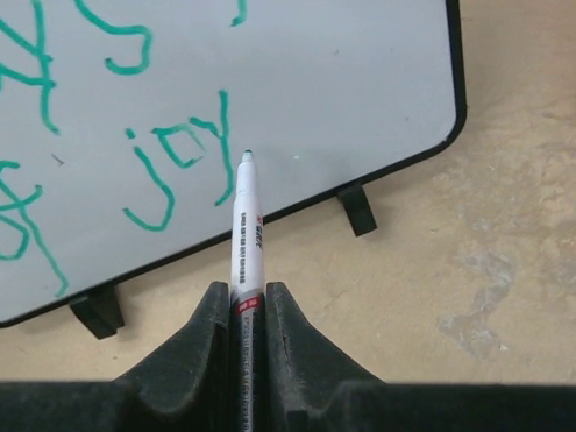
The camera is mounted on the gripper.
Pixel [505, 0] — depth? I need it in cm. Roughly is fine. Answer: 32
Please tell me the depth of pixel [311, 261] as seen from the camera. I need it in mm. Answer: 295
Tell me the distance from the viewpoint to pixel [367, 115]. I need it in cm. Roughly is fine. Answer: 25
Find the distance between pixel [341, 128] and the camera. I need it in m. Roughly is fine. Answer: 0.25
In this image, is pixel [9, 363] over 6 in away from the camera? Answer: Yes.
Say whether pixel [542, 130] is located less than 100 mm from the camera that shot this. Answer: No.
